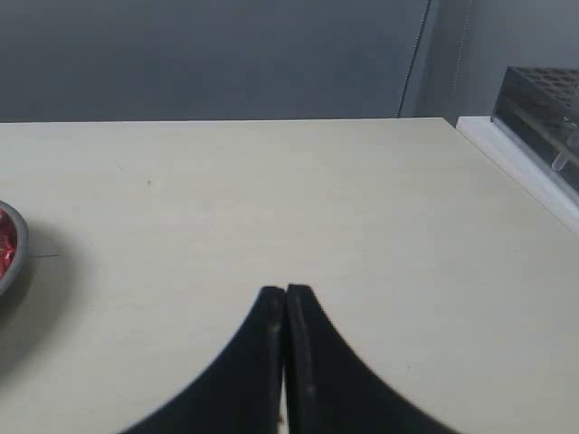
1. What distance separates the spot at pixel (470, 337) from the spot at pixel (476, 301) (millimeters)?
42 millimetres
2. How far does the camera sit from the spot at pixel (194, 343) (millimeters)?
332 millimetres
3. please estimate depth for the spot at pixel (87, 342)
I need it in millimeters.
329 millimetres
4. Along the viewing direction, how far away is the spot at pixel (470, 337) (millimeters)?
348 millimetres
